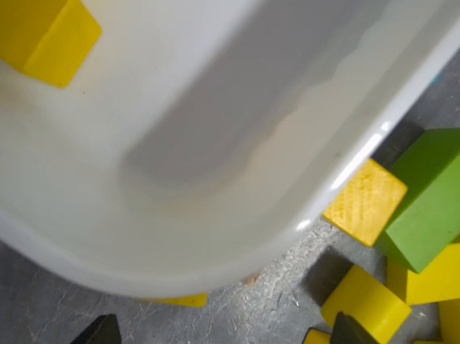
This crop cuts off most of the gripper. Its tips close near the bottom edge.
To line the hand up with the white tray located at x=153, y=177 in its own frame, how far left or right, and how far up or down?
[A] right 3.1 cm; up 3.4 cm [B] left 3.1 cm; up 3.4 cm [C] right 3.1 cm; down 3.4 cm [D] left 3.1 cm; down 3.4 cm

B

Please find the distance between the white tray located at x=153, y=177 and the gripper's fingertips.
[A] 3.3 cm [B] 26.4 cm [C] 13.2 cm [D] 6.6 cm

D

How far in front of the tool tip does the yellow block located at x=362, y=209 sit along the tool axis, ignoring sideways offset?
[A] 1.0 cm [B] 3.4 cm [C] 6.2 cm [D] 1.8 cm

B

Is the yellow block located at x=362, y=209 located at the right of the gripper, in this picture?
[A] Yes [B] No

A

